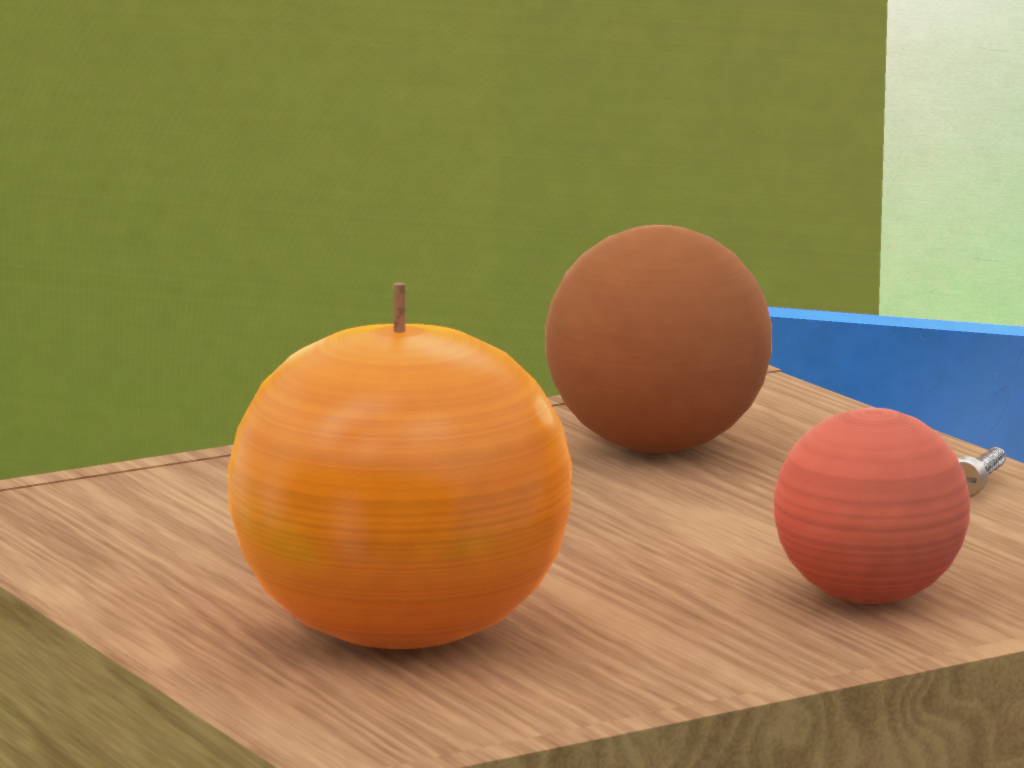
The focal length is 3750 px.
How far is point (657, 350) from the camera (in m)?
0.91
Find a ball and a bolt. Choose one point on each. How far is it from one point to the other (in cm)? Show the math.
Ball: at (871, 506), depth: about 79.8 cm
Bolt: at (981, 468), depth: about 90.0 cm
Gap across the image: about 3.7 cm
Depth gap = 90.0 - 79.8 = 10.2 cm
Distance = sqrt(gap across the image^2 + depth gap^2) = sqrt(3.7^2 + 10.2^2) = 10.9 cm
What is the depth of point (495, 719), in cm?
75.0
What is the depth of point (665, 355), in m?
0.91
